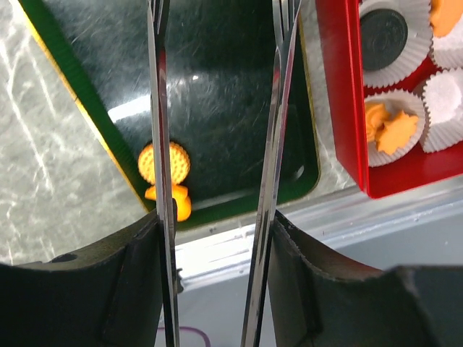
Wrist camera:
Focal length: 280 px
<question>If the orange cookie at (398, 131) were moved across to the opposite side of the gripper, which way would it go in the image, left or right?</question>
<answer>Left</answer>
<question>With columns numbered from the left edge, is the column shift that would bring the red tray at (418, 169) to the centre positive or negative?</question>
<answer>Negative</answer>
